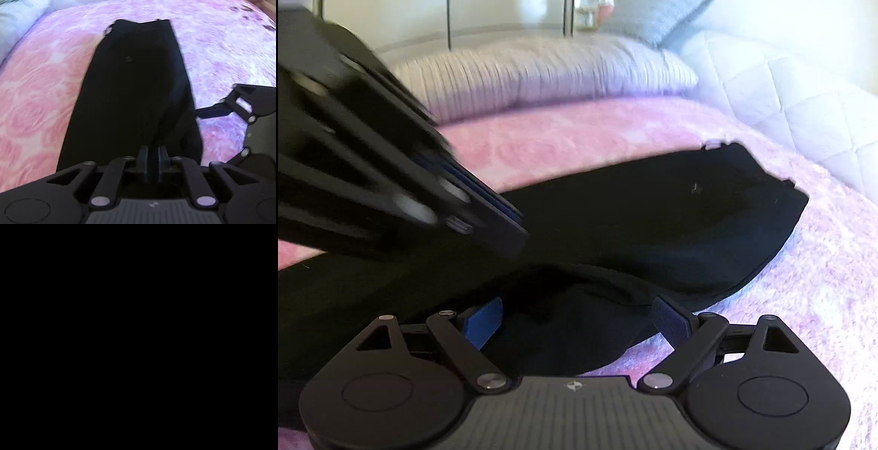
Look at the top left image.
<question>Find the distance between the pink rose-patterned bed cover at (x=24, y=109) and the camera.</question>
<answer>0.318 m</answer>
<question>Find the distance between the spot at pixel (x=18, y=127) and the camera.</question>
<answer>0.293 m</answer>
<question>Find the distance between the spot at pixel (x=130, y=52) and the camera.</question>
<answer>0.309 m</answer>
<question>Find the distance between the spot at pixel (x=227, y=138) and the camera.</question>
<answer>0.230 m</answer>
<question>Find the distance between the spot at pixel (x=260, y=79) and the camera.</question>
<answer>0.281 m</answer>
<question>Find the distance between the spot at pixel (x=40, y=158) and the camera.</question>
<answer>0.252 m</answer>
